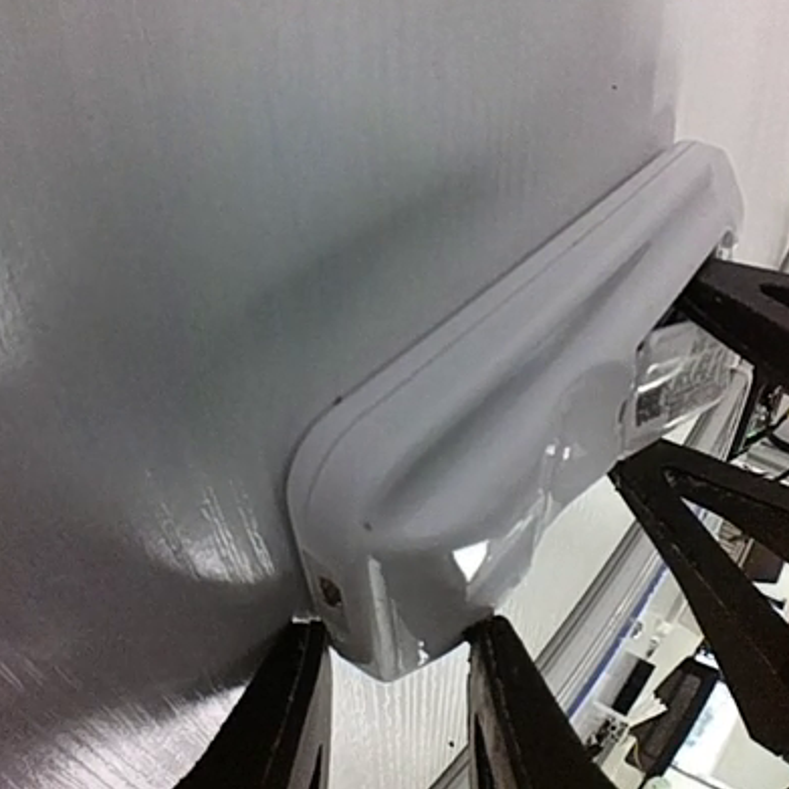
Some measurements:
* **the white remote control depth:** 9.1 centimetres
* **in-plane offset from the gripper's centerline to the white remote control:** 1.6 centimetres right, then 4.0 centimetres up
